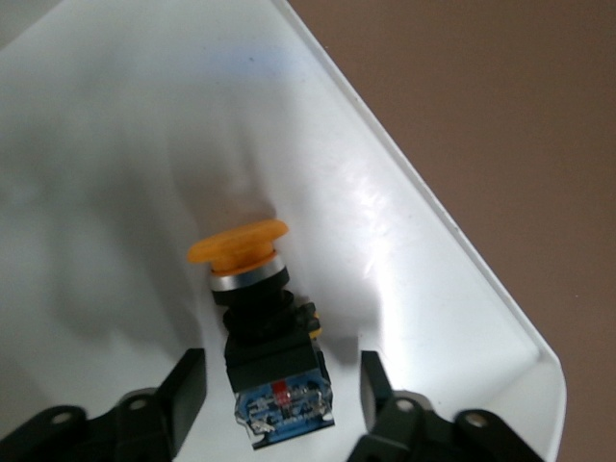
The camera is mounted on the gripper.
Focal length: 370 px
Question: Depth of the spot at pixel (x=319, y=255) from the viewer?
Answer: 6.5 inches

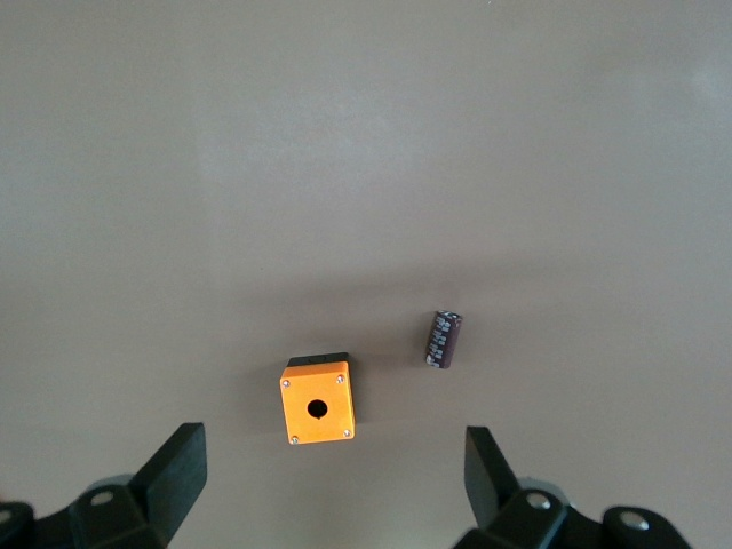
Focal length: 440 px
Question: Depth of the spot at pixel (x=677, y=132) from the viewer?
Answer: 19.1 inches

